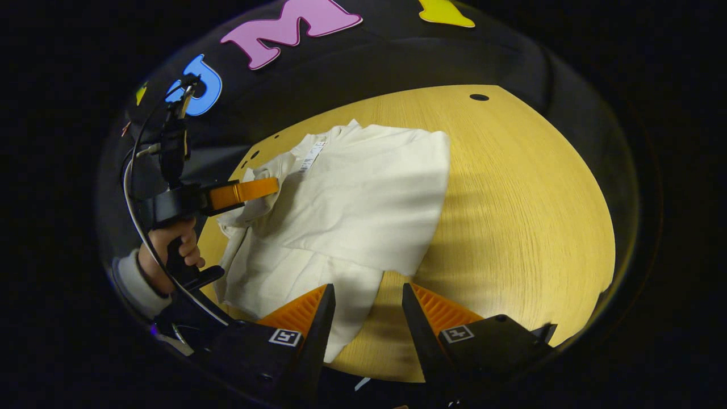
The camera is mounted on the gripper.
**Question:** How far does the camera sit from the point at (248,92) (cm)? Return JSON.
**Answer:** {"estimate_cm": 41.3}

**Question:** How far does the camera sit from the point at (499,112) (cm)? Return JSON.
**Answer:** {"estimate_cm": 27.5}

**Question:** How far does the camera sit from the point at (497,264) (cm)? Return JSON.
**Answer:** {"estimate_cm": 15.8}

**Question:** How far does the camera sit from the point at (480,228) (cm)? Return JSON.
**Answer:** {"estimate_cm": 18.9}

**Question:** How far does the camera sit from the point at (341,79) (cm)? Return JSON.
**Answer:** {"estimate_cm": 44.2}

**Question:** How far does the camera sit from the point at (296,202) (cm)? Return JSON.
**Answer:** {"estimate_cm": 33.5}

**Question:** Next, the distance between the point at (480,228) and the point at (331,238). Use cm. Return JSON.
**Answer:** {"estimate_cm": 19.2}

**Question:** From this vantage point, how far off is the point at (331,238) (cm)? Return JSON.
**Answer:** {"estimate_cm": 23.7}

